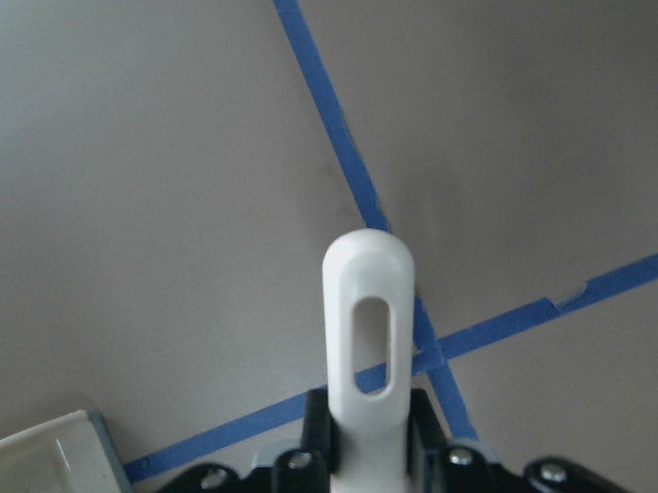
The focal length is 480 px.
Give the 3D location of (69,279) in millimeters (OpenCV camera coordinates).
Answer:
(-124, 15, 226)

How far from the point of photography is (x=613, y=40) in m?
0.197

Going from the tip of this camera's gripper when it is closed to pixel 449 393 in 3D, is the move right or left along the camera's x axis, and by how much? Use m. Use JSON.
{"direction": "right", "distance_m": 0.039}

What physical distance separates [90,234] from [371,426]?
16.2 centimetres

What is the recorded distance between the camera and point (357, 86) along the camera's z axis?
209 millimetres

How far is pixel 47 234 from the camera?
22.7cm

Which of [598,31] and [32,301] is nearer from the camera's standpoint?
[598,31]

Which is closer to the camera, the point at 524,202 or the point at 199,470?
the point at 199,470

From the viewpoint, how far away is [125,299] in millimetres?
223

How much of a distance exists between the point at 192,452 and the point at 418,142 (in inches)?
6.83

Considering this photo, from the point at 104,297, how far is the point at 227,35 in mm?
134

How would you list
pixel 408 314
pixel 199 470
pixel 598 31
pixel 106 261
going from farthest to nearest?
1. pixel 106 261
2. pixel 598 31
3. pixel 408 314
4. pixel 199 470

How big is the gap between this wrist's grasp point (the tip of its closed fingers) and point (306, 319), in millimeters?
63

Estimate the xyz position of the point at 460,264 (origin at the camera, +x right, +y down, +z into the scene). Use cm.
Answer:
(5.6, 0.7, 20.5)

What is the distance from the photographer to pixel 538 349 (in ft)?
0.663

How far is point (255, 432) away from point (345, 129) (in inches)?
5.58

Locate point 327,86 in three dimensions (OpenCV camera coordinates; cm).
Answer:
(-0.1, -7.1, 21.0)

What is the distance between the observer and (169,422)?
0.221 meters

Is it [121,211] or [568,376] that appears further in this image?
[121,211]

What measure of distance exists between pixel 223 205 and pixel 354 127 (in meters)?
0.068

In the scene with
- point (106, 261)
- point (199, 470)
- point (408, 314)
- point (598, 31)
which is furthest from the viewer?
point (106, 261)

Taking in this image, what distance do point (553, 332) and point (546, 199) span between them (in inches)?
2.21

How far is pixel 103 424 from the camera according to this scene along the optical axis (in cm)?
22.5

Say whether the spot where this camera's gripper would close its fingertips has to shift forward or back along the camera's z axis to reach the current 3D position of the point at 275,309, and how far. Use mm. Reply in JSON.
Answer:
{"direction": "forward", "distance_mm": 54}

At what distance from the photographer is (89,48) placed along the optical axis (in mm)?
223

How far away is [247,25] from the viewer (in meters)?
0.215

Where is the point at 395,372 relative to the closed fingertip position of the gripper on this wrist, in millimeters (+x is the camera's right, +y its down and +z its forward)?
(7, -21, -19)
